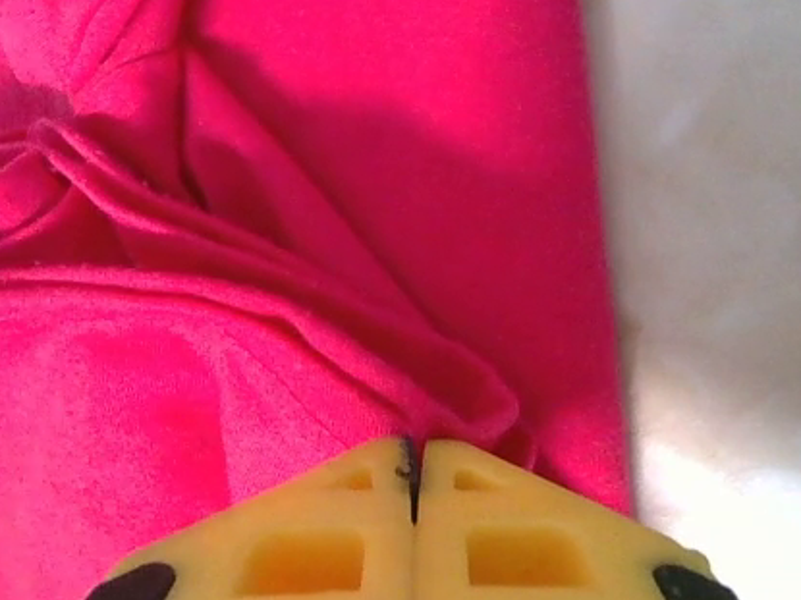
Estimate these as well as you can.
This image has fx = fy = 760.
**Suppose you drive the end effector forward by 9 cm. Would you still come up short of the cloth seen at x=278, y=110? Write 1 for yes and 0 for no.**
0

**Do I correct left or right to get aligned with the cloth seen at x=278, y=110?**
Left for the cloth seen at x=278, y=110.

